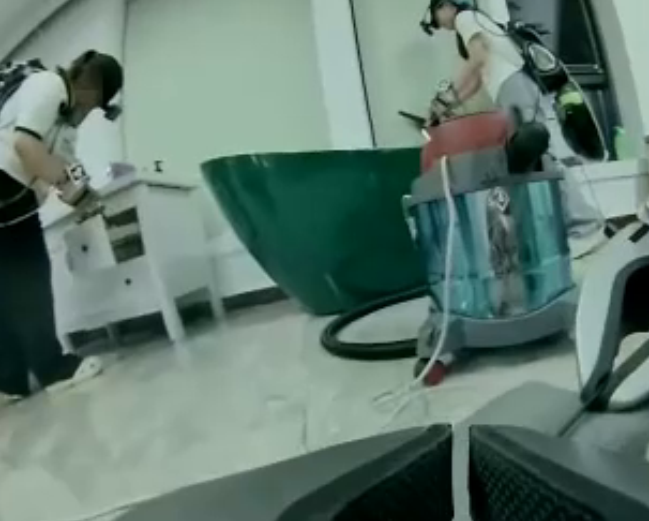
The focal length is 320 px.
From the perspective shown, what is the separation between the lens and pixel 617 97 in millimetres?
1361

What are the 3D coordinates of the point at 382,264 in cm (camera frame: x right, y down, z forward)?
(20.6, 1.5, 118.8)

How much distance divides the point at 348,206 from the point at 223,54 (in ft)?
5.622

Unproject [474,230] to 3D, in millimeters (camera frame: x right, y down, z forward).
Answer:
(232, -50, 475)

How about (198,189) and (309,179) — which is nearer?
(309,179)

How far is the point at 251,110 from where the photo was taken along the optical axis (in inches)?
81.62

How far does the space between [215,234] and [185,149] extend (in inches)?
25.76

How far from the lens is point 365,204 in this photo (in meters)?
1.124

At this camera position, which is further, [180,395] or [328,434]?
[180,395]

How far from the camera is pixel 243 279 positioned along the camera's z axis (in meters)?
2.002

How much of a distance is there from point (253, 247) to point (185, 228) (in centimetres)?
76.3

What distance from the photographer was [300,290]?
1.280m

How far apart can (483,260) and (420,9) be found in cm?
202.8

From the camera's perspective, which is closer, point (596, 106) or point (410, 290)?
point (410, 290)

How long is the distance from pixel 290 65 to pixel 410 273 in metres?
1.596

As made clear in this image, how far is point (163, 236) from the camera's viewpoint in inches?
66.33

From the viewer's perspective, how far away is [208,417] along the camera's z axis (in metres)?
0.670

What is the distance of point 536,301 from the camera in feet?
1.462

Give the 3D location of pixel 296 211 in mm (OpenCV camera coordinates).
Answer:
(-97, -165, 1145)

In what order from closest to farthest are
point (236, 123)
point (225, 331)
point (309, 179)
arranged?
1. point (309, 179)
2. point (225, 331)
3. point (236, 123)

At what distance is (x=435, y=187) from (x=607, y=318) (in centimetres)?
42.1

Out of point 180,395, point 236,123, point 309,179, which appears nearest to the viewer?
point 180,395

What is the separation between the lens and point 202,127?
217.3cm
